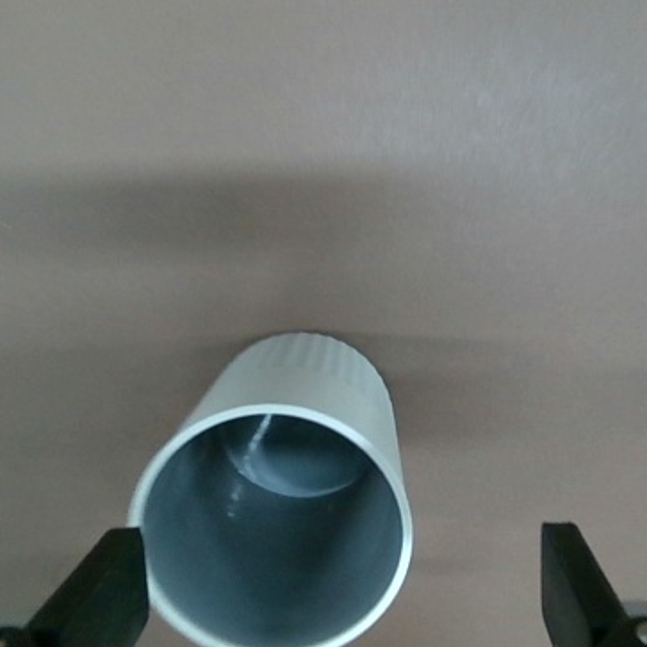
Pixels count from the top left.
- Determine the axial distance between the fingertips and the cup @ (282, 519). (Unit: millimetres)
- around 113 millimeters
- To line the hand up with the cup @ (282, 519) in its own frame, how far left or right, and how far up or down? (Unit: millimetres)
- left by 32 millimeters and down by 48 millimeters
